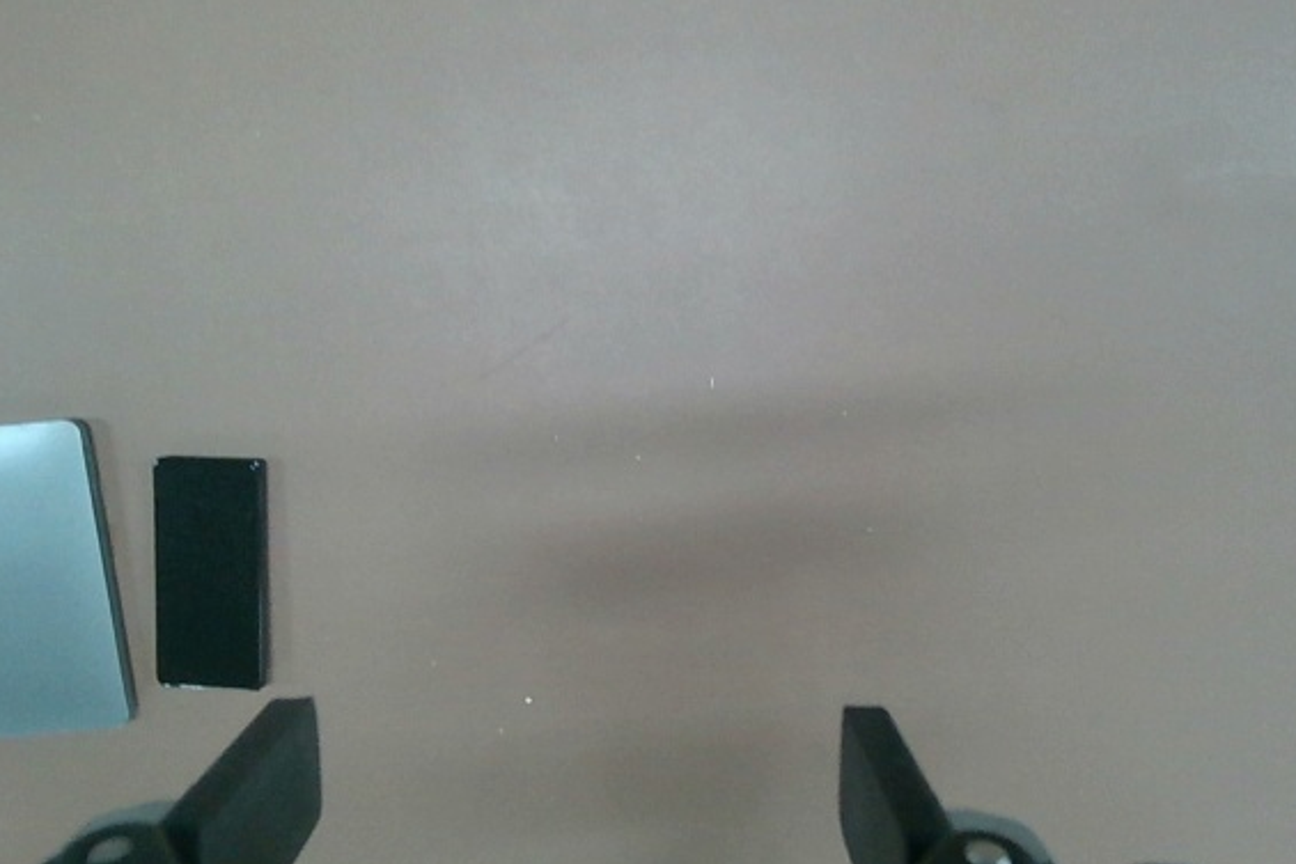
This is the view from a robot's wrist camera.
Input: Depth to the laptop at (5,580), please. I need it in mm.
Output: about 581 millimeters
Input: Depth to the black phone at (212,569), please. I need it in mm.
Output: about 581 millimeters
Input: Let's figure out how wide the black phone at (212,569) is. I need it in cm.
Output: about 7.6 centimeters
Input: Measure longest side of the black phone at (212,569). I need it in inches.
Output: about 6.2 inches
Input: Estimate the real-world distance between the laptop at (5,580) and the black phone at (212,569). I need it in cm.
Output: about 13.8 centimeters
